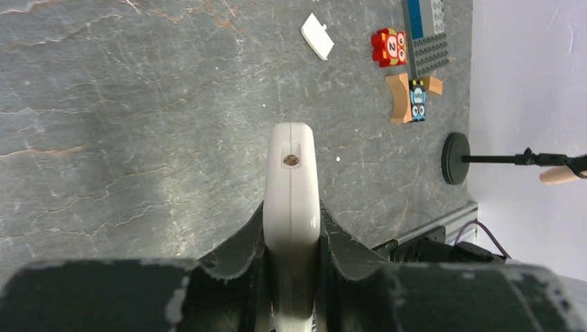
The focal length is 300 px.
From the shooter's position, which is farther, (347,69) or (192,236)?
(347,69)

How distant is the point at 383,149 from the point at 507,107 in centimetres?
43.2

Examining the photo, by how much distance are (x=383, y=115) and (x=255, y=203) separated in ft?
0.866

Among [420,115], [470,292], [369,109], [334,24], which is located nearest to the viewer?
[470,292]

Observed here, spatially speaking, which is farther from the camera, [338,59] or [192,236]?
[338,59]

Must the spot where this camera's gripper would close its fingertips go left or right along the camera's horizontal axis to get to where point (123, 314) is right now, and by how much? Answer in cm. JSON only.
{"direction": "left", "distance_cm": 1.6}

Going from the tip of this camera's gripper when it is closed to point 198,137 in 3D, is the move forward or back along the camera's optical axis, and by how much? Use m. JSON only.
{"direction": "forward", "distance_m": 0.131}

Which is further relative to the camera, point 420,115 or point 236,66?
point 420,115

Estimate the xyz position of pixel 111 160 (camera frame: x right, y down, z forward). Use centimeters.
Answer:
(-14.9, -0.4, 23.6)

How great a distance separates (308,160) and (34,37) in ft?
0.748

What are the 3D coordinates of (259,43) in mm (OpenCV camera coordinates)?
(-41, -131, 317)

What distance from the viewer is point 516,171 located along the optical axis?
69.8 cm

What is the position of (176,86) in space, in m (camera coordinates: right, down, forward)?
(-0.108, -0.071, 0.265)

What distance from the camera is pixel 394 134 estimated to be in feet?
1.629

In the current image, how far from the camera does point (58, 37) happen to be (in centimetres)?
21.0

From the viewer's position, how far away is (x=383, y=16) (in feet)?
1.499

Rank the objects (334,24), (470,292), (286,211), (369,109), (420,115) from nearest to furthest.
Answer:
(470,292) < (286,211) < (334,24) < (369,109) < (420,115)

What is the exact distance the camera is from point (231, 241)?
0.093 meters

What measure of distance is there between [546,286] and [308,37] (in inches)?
14.35

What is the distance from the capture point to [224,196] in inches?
11.91

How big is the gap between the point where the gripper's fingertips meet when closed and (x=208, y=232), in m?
0.174

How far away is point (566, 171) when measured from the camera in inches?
21.01

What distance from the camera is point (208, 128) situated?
0.286 meters

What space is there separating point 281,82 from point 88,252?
24.3cm

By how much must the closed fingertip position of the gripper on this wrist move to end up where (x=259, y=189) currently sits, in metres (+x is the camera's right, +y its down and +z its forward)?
(-0.040, 0.007, 0.181)

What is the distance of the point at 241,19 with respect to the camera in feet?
0.986
